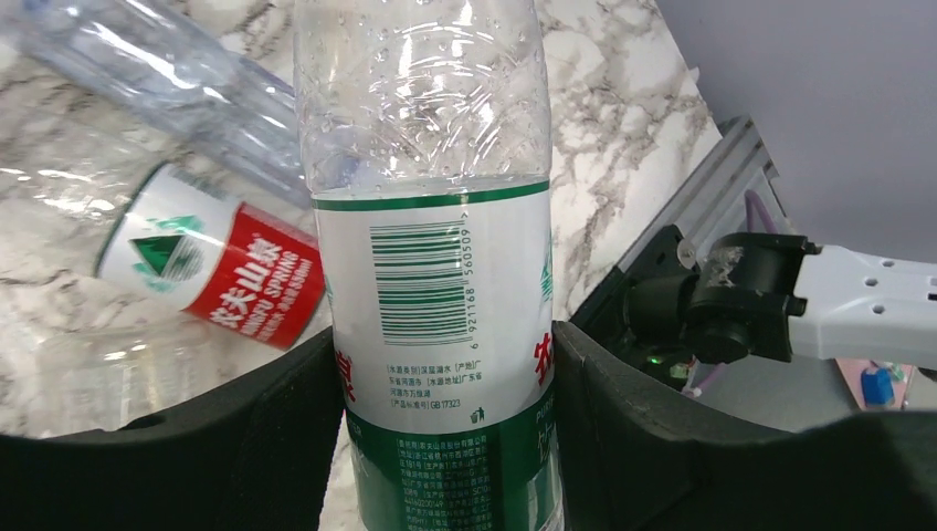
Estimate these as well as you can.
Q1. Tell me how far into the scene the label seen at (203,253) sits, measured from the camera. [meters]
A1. Maybe 0.213 m.

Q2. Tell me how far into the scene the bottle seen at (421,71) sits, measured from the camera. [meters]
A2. Maybe 0.098 m.

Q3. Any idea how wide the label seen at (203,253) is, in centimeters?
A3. Best guess: 5.8 cm.

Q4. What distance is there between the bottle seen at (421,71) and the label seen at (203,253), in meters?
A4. The distance is about 0.162 m.

